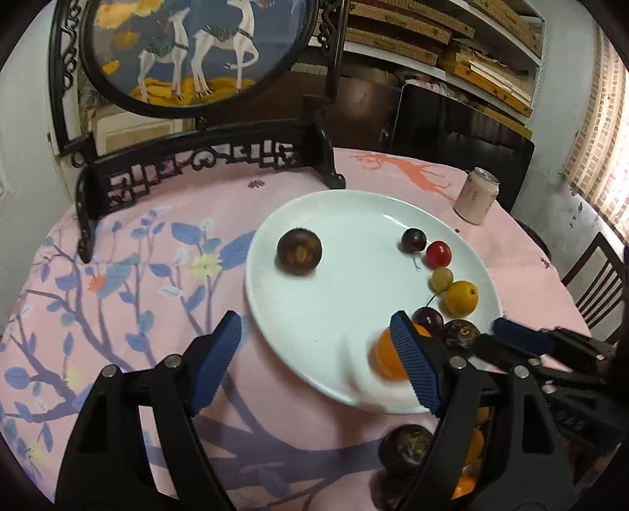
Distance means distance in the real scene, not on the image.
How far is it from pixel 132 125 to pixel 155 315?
108.5 cm

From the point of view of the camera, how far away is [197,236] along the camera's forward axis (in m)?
0.243

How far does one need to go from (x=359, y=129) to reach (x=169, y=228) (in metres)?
0.958

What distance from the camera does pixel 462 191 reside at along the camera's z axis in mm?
364

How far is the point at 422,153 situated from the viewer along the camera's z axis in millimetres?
986

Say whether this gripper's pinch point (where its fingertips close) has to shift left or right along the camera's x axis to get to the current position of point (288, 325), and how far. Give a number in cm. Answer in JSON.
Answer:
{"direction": "left", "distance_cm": 2.0}

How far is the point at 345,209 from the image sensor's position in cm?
28.8

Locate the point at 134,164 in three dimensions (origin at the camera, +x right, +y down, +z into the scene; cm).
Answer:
(-23.2, -11.0, 23.3)

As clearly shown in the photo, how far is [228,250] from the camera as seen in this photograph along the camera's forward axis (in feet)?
0.766

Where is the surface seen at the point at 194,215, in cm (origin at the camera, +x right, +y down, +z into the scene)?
(-14.7, -4.1, 26.9)

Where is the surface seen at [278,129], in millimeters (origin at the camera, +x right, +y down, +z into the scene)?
(-52, -175, 319)

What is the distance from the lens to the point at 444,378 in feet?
0.221

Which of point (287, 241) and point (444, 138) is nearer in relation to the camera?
point (287, 241)

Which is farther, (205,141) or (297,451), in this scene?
(205,141)

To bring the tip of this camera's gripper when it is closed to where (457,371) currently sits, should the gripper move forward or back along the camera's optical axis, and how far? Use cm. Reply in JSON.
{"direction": "back", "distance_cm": 6.5}

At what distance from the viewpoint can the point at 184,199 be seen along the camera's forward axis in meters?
0.291

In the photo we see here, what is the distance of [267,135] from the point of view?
316mm

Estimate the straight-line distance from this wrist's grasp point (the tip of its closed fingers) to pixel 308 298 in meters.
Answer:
0.077

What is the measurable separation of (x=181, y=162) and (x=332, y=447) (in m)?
0.353

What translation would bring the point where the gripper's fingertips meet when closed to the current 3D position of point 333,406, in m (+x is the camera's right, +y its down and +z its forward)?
(0.014, 0.076, 0.015)

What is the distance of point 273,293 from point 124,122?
1166 millimetres

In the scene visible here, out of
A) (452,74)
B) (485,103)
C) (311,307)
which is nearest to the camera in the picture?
(311,307)

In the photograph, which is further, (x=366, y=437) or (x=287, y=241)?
(x=287, y=241)

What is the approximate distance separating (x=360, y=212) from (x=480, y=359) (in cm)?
21.7

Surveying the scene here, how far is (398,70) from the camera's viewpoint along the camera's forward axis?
89.5 cm

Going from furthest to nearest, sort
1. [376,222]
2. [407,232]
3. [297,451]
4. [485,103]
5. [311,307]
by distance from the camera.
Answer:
[485,103] → [376,222] → [407,232] → [311,307] → [297,451]

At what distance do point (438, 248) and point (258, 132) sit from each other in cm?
27.7
